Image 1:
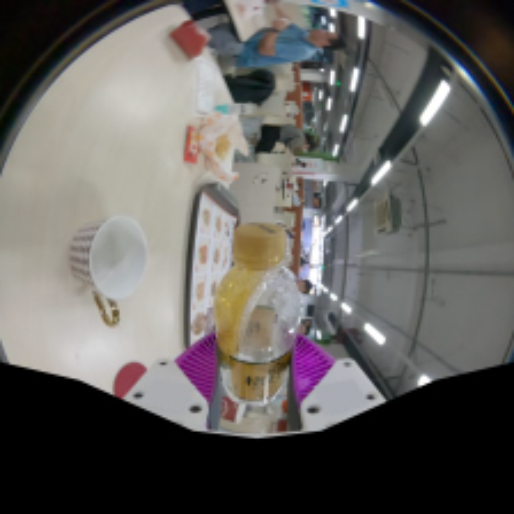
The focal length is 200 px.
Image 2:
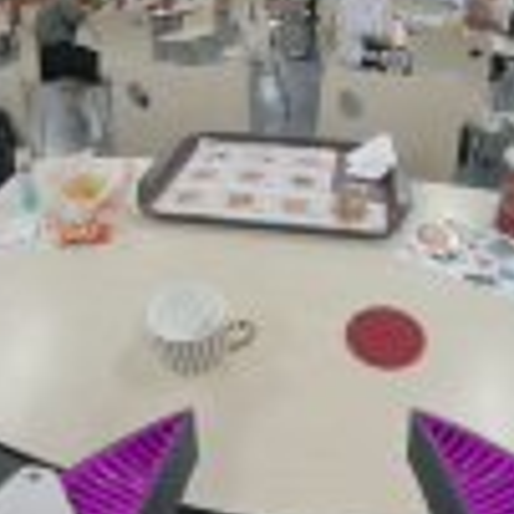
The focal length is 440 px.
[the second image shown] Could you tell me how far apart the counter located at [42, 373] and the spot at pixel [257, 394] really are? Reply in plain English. Around 241 mm, point to point.
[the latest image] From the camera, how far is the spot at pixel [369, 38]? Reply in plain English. 2315 mm or so.
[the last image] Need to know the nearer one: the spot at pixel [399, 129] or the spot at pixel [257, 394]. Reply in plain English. I'd say the spot at pixel [257, 394].
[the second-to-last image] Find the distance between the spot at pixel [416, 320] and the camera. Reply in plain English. 2843 mm, roughly.
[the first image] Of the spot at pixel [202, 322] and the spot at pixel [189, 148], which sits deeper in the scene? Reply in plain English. Probably the spot at pixel [202, 322].
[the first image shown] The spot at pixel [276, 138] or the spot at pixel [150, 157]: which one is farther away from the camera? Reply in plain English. The spot at pixel [276, 138] is the more distant one.
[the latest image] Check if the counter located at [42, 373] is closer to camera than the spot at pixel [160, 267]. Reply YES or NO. YES
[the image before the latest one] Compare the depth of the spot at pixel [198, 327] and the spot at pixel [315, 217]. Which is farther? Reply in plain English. Looks like the spot at pixel [315, 217].
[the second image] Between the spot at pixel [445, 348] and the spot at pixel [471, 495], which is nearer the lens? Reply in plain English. The spot at pixel [471, 495] is in front.
